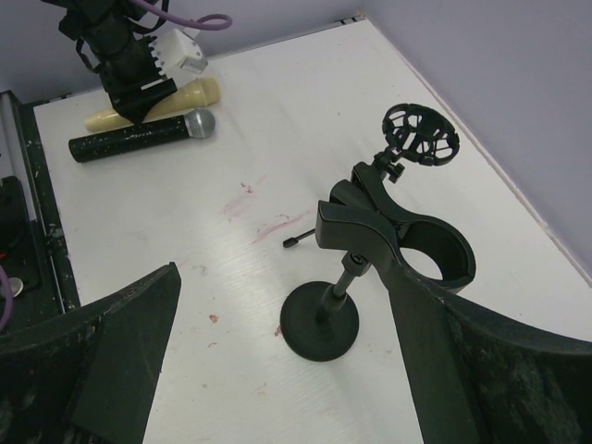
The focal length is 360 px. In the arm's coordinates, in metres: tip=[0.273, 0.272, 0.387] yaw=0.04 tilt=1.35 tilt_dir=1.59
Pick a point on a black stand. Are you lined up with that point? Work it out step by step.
Black stand: at (319, 324)
Spot straight below the gripper: (268, 369)
Error right in the picture ≈ 0.068 m
Error up in the picture ≈ 0.057 m
Picture right, in the arm's axes = (cos(yaw), sin(yaw)) = (cos(0.04), sin(0.04)) = (0.999, 0.040)
Picture up, in the arm's axes = (-sin(yaw), cos(yaw)) = (-0.040, 0.999)
Move = error right * picture right + error up * picture up = 0.068 * (0.999, 0.040) + 0.057 * (-0.040, 0.999) = (0.066, 0.060) m
New position = tip + move = (0.273, 0.272) + (0.066, 0.060) = (0.339, 0.332) m
Length of the move = sqrt(0.066^2 + 0.060^2) = 0.089 m
Lined up (within 0.02 m)? 0.089 >= 0.02, so no
